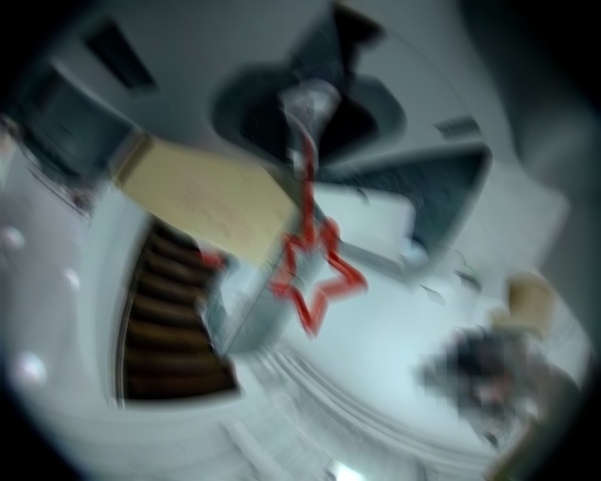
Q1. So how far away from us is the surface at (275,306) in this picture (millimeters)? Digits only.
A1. 1086

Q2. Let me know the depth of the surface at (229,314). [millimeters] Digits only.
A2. 908

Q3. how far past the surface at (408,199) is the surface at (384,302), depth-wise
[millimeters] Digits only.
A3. 1978

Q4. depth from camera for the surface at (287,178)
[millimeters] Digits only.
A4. 415

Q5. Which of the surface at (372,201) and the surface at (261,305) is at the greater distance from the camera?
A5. surface at (261,305)

